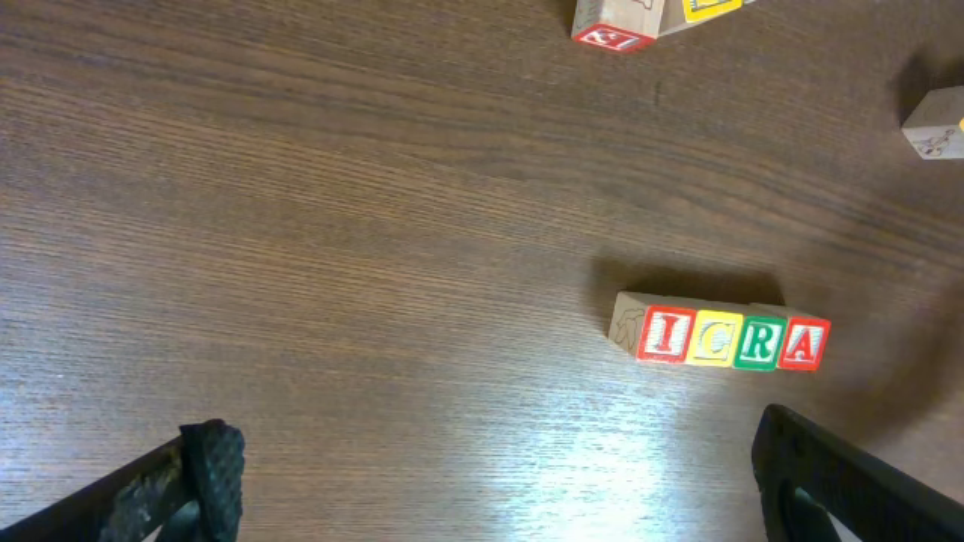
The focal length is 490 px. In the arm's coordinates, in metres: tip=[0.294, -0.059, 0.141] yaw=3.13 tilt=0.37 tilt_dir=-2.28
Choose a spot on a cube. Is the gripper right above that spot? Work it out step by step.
Cube: pixel (808, 328)
Spot straight below the gripper: (405, 286)
Offset right in the picture ≈ 0.221 m
Offset up in the picture ≈ -0.027 m
Picture right, in the arm's axes = (cos(yaw), sin(yaw)) = (cos(3.13), sin(3.13)) = (-1.000, 0.012)
Picture up, in the arm's axes = (-sin(yaw), cos(yaw)) = (-0.012, -1.000)
Move = offset right · picture right + offset up · picture up = 0.221 · (-1.000, 0.012) + (-0.027) · (-0.012, -1.000) = (-0.221, 0.030) m
New position = tip + move = (0.294, -0.059) + (-0.221, 0.030) = (0.073, -0.029) m
Distance to move = √((-0.221)² + 0.030²) = 0.223 m
Lined up (within 0.02 m)? 0.223 ≥ 0.02, so no
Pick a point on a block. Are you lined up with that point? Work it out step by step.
Block: pixel (931, 128)
Spot straight below the gripper: (405, 286)
Offset right in the picture ≈ 0.306 m
Offset up in the picture ≈ 0.086 m
Picture right, in the arm's axes = (cos(yaw), sin(yaw)) = (cos(3.13), sin(3.13)) = (-1.000, 0.012)
Picture up, in the arm's axes = (-sin(yaw), cos(yaw)) = (-0.012, -1.000)
Move = offset right · picture right + offset up · picture up = 0.306 · (-1.000, 0.012) + 0.086 · (-0.012, -1.000) = (-0.307, -0.082) m
New position = tip + move = (0.294, -0.059) + (-0.307, -0.082) = (-0.013, -0.141) m
Distance to move = √((-0.307)² + (-0.082)²) = 0.318 m
Lined up (within 0.02 m)? 0.318 ≥ 0.02, so no
